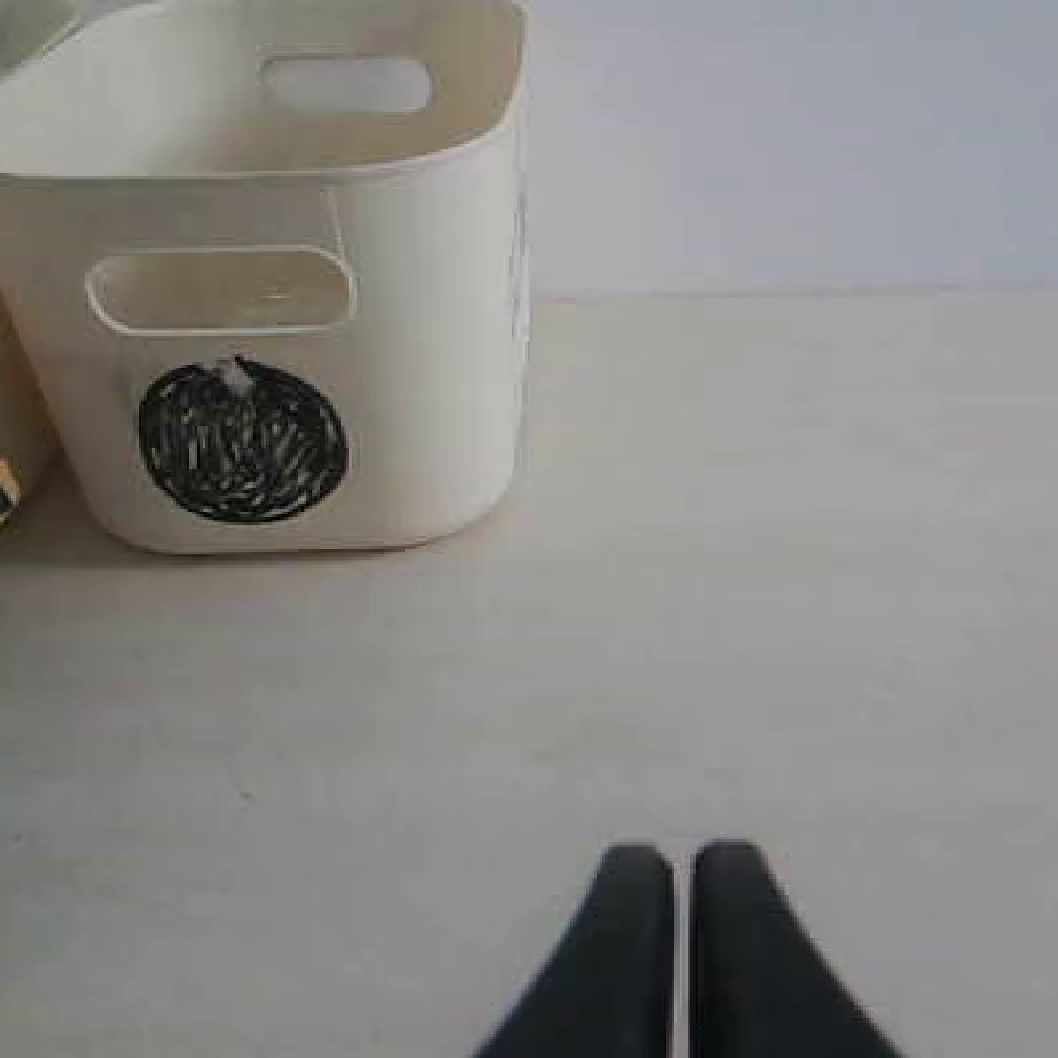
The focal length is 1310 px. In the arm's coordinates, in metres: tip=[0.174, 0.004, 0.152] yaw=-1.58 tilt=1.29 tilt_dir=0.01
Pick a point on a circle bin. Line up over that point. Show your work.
Circle bin: pixel (382, 398)
Where the gripper would land: below the picture
Offset right in the picture ≈ -0.106 m
Offset up in the picture ≈ 0.310 m
Picture right, in the arm's axes = (cos(yaw), sin(yaw)) = (cos(-1.58), sin(-1.58)) = (-0.009, -1.000)
Picture up, in the arm's axes = (-sin(yaw), cos(yaw)) = (1.000, -0.009)
Move = offset right × picture right + offset up × picture up = -0.106 × (-0.009, -1.000) + 0.310 × (1.000, -0.009) = (0.311, 0.103) m
Target = tip + move = (0.174, 0.004) + (0.311, 0.103) = (0.485, 0.107) m
Length of the move = √(0.311² + 0.103²) = 0.328 m
Lined up before moving (within 0.02 m)? 0.328 ≥ 0.02, so no
